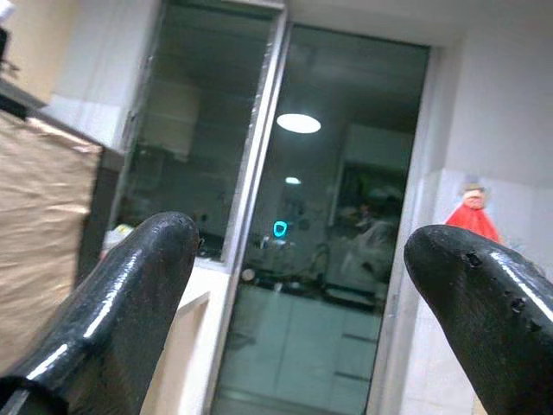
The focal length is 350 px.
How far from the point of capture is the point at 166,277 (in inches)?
3.13

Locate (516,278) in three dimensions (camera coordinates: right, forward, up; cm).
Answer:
(4.6, 6.6, -1.4)

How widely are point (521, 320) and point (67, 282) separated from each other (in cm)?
55.3

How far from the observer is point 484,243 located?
7.6 cm

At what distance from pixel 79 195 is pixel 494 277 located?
533mm

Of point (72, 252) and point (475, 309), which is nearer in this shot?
point (475, 309)

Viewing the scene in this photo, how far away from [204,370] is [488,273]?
46.32 inches

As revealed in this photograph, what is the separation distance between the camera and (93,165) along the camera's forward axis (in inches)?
20.38

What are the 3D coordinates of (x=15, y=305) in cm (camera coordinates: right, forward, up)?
(-30.2, 41.0, -12.0)

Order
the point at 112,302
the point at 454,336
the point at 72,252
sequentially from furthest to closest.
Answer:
1. the point at 72,252
2. the point at 454,336
3. the point at 112,302

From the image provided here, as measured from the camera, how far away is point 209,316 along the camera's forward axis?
1.105 m

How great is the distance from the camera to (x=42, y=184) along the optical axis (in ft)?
1.395

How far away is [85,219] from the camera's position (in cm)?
51.5

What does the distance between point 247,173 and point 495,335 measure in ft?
3.612

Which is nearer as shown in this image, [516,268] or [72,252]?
[516,268]

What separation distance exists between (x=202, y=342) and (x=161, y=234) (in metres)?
1.126

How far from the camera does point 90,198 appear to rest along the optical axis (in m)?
0.517

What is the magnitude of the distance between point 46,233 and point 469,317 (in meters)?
0.493

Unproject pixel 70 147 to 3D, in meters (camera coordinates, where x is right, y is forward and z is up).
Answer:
(-0.272, 0.465, 0.074)

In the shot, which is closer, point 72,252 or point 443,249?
point 443,249

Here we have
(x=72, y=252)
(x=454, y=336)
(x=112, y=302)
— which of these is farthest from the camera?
(x=72, y=252)

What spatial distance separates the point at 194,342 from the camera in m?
1.086

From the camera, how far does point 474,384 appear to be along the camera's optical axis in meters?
0.075
